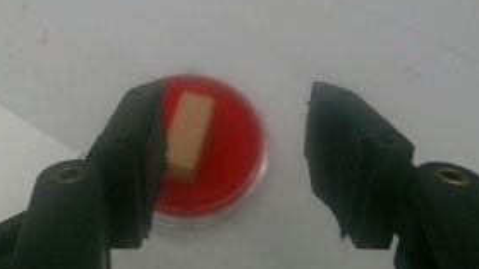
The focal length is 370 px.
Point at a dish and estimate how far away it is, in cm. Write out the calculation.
Pixel: (230, 153)
Opposite edges: (209, 224), (216, 80)
Apparent size = √((216 - 209)² + (224 - 80)²) = 144 px
Physical size ≈ 7.4 cm
Depth = focal length · physical size / apparent size = 370 · 7.4 / 144 = 19.0 cm
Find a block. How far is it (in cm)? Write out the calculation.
Pixel: (187, 134)
Opposite edges: (174, 179), (197, 95)
Apparent size = √((197 - 174)² + (179 - 95)²) = 87 px
Physical size ≈ 4.0 cm
Depth = focal length · physical size / apparent size = 370 · 4.0 / 87 = 17.0 cm
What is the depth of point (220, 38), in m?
0.24
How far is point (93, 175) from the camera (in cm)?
7.1
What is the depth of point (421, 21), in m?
0.26
